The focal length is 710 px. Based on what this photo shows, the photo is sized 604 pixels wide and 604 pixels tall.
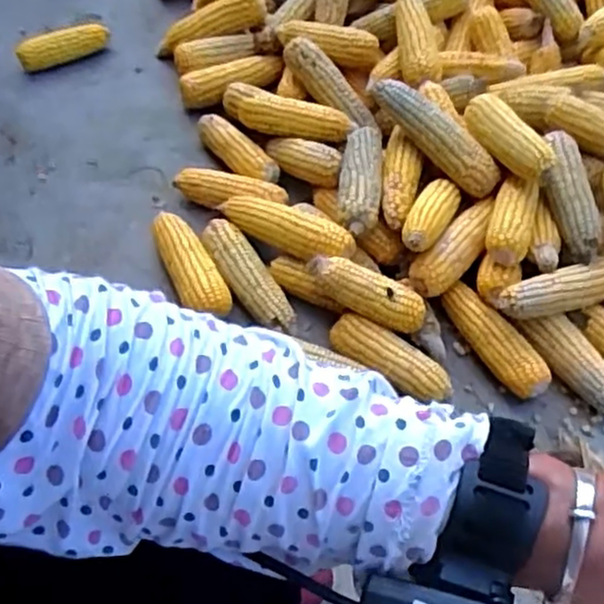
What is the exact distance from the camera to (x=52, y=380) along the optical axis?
26.2 cm

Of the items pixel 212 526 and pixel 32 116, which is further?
pixel 32 116

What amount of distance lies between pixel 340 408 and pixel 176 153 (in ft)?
2.817

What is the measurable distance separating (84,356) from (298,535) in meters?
0.110

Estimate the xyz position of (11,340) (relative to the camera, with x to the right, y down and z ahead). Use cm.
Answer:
(-9.9, 1.4, 25.1)

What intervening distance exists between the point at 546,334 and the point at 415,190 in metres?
0.244

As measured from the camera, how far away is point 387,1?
3.810 feet

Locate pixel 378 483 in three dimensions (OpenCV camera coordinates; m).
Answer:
(0.030, 0.072, 0.273)

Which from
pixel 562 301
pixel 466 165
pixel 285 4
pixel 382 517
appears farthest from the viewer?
pixel 285 4

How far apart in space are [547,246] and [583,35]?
0.404 m

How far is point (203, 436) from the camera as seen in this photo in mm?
277

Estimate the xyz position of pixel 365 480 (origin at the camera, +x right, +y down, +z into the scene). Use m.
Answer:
(0.025, 0.071, 0.273)

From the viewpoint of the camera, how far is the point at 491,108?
898mm

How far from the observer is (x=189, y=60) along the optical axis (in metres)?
1.148

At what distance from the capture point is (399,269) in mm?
900

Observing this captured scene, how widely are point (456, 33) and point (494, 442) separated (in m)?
0.973

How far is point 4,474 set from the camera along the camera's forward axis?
0.265 metres

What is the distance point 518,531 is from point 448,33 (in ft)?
3.354

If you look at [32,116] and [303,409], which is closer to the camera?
[303,409]

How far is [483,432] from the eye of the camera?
28.6cm

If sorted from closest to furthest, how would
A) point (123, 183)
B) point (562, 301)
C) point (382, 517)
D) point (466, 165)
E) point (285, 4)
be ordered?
point (382, 517)
point (562, 301)
point (466, 165)
point (123, 183)
point (285, 4)

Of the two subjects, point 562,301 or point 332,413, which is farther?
point 562,301

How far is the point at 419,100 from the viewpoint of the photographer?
909 millimetres
